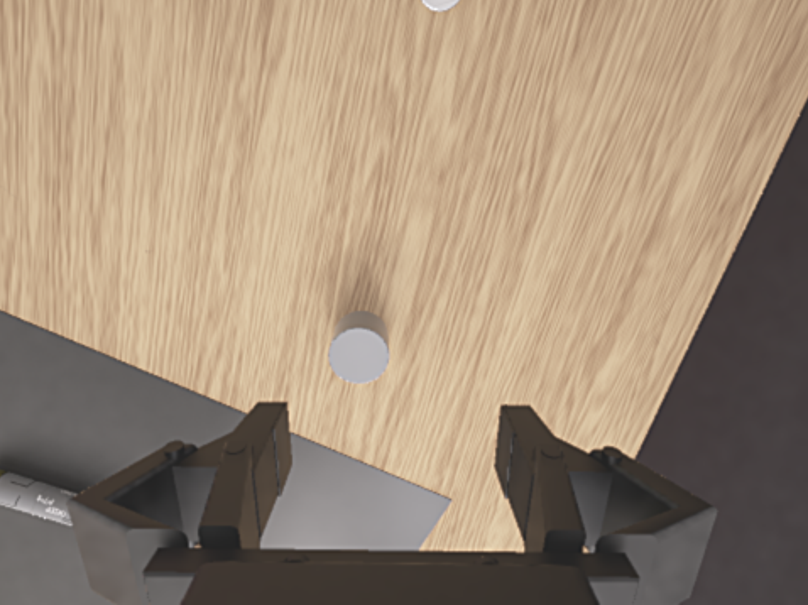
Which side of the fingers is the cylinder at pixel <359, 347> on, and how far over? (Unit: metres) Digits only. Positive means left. +0.019
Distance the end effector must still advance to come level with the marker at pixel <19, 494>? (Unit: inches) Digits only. 3.5
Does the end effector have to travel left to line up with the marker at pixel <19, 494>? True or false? True.
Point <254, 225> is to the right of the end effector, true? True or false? False.
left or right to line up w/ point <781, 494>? right
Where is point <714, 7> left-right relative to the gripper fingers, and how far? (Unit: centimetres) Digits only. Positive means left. -15.8
